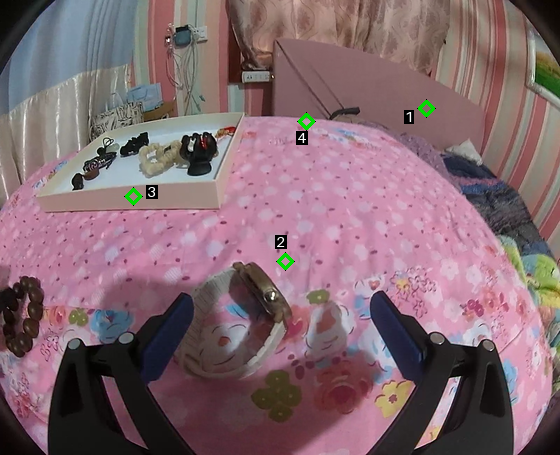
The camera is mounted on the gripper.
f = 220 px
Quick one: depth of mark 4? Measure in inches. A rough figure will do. 16
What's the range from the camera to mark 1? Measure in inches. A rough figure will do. 41
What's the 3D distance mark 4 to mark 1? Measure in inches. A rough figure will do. 50
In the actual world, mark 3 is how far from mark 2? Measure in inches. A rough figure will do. 7
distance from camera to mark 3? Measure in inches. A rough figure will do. 7
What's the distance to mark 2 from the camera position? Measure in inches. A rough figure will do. 6
